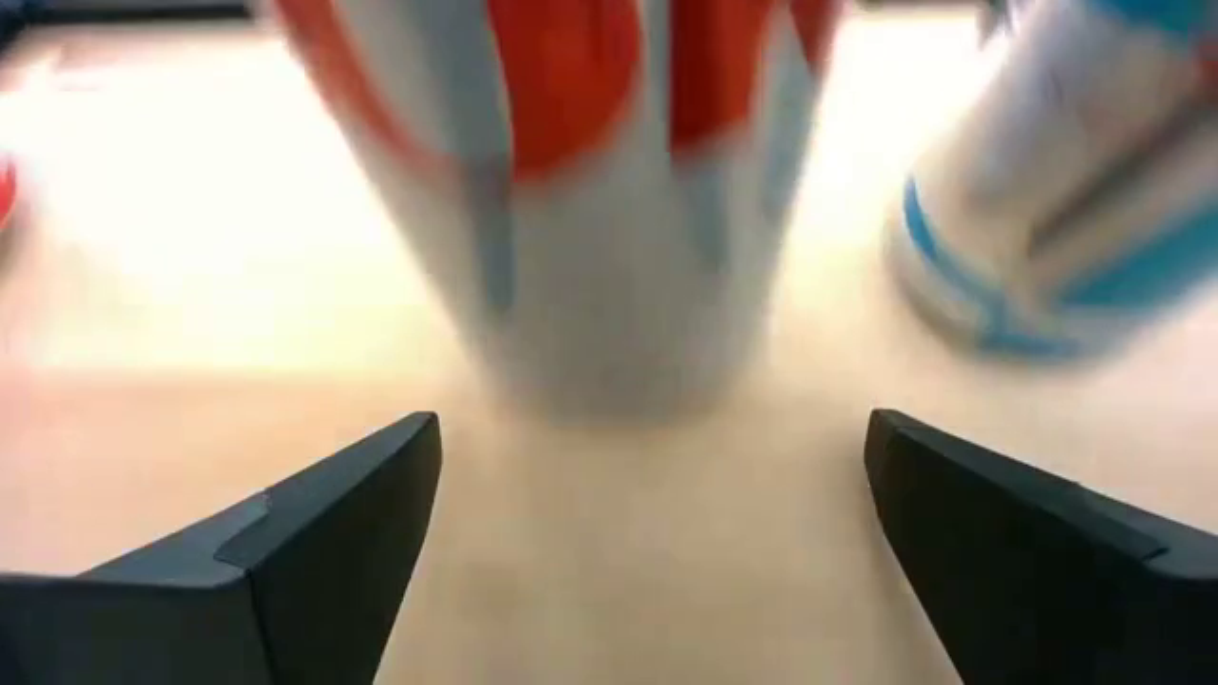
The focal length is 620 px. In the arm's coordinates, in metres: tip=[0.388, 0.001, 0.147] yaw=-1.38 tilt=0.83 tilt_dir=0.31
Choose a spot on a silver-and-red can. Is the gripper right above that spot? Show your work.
Silver-and-red can: at (569, 210)
Spot straight below the gripper: (671, 466)
Offset right in the picture: about -0.010 m
Offset up in the picture: about 0.016 m
Picture right, in the arm's axes = (cos(yaw), sin(yaw)) = (cos(-1.38), sin(-1.38)) = (0.190, -0.982)
Picture up, in the arm's axes = (-sin(yaw), cos(yaw)) = (0.982, 0.190)
Move = offset right * picture right + offset up * picture up = -0.010 * (0.190, -0.982) + 0.016 * (0.982, 0.190) = (0.014, 0.013) m
Goal = tip + move = (0.388, 0.001) + (0.014, 0.013) = (0.402, 0.014) m
Distance to move = sqrt(0.014^2 + 0.013^2) = 0.019 m
Lined up (within 0.02 m)? 0.019 < 0.02, so yes
